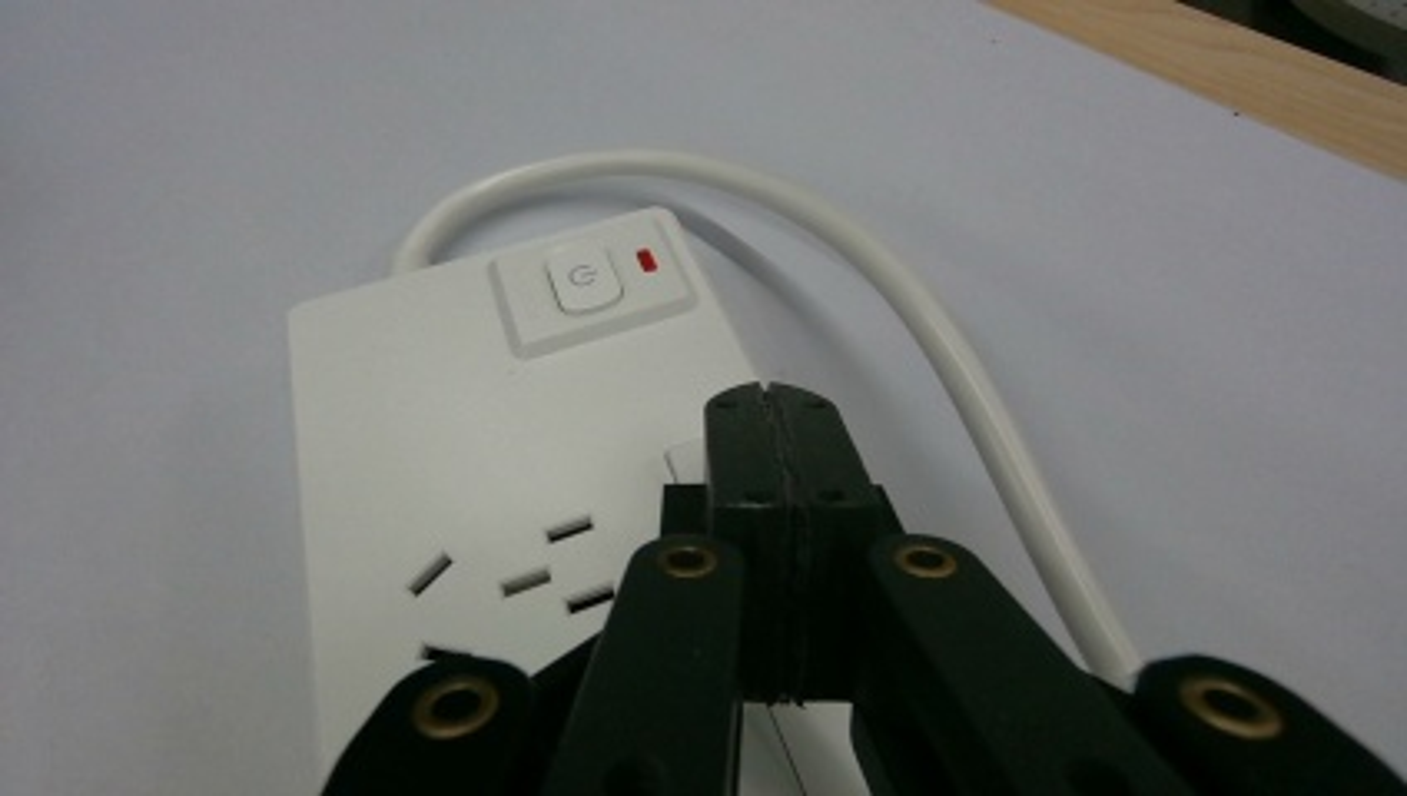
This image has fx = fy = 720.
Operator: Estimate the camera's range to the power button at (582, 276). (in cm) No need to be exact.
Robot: Approx. 15 centimetres.
